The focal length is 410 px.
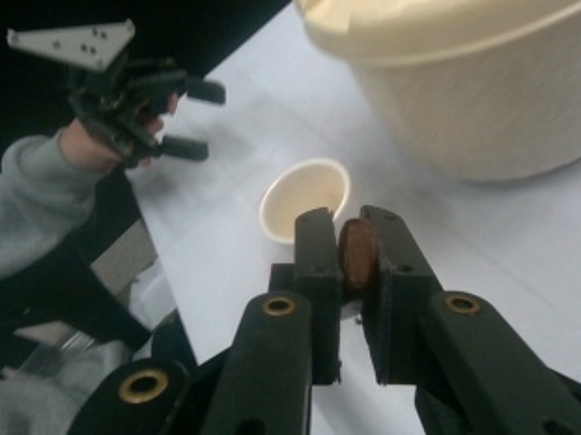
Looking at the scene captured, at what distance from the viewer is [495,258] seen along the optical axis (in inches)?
9.36

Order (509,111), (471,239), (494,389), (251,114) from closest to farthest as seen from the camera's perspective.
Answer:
(494,389) → (509,111) → (471,239) → (251,114)

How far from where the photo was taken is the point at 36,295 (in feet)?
1.647

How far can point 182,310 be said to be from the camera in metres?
0.353

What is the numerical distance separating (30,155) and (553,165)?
47.8 cm

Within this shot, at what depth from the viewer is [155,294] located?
127.2 cm

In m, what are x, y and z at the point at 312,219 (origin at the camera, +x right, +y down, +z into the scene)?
(0.006, 0.001, 0.112)

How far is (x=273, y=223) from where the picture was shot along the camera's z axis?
264mm

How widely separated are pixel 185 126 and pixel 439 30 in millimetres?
423

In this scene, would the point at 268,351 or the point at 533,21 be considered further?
the point at 533,21

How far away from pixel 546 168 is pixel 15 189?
486 mm

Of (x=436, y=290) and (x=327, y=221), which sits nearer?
(x=436, y=290)

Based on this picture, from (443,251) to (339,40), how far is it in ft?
0.480

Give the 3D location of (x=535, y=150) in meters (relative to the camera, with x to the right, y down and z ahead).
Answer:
(0.134, -0.037, 0.215)

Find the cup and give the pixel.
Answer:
[305,202]

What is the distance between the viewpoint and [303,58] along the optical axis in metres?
0.480

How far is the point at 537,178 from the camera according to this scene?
0.823ft

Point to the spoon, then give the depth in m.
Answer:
(357,252), 0.092 m

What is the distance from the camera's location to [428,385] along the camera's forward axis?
75 mm
